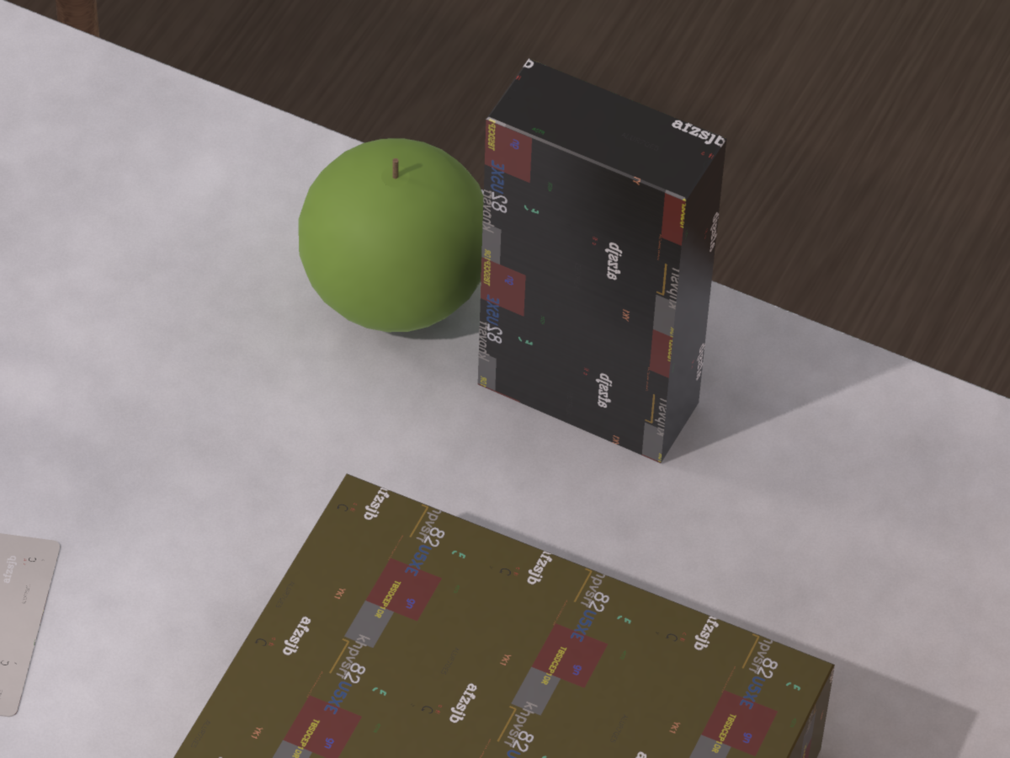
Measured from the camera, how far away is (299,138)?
1.723 meters

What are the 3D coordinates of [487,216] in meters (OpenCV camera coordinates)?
(-0.007, -0.065, 1.551)

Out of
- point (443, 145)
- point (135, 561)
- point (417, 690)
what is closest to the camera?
point (417, 690)

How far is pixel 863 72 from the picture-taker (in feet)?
9.742

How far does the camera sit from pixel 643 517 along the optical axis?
5.252 feet

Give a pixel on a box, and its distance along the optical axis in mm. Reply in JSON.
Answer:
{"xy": [597, 258], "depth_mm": 1536}

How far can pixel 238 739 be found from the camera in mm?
1456

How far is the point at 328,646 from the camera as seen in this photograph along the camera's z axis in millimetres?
1483

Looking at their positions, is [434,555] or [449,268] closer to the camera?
[434,555]

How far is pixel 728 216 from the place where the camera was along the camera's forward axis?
2.878 m

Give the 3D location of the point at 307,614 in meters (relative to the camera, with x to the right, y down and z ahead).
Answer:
(-0.076, 0.090, 1.492)

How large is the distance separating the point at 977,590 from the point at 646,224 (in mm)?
215

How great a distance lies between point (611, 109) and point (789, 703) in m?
0.240

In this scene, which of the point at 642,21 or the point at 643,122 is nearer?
the point at 643,122

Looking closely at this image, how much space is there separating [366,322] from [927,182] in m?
1.335

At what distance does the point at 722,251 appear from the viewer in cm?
285.7

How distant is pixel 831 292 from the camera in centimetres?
283.5

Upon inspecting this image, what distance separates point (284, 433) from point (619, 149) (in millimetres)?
216
